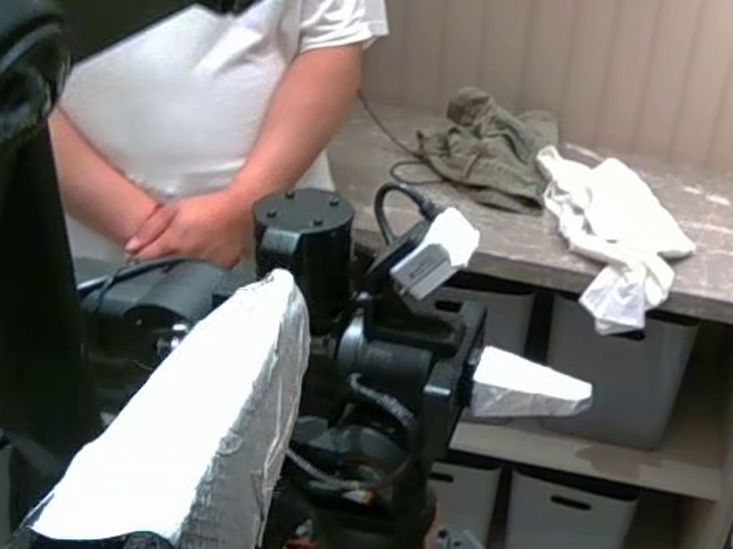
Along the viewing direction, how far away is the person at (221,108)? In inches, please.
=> 44.6 inches
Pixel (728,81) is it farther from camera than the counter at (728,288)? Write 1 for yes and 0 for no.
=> 1
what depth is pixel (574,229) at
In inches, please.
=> 51.7 inches
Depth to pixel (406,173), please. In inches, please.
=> 59.0 inches
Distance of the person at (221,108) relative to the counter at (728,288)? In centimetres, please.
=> 72.0 centimetres
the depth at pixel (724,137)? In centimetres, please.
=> 155.5 centimetres
